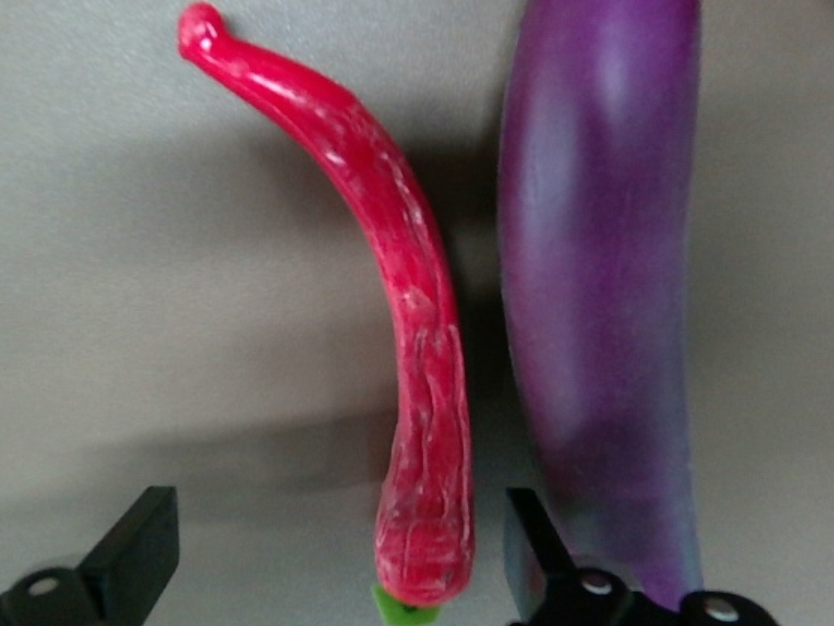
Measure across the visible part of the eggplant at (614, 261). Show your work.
Physical size ~ 4.1 cm
Opposite edges: (500, 262), (686, 261)
Size in pixels = sqrt((686 - 500)**2 + (262 - 261)**2) = 186 px
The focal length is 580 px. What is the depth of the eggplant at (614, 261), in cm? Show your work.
Depth = focal length * physical size / size in pixels = 580 * 4.1 / 186 = 12.8 cm
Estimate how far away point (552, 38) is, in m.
0.114
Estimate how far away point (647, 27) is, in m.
0.107
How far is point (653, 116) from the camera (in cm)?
11.3
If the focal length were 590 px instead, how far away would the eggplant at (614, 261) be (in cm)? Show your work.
Depth = focal length * physical size / size in pixels = 590 * 4.1 / 186 = 13.0 cm
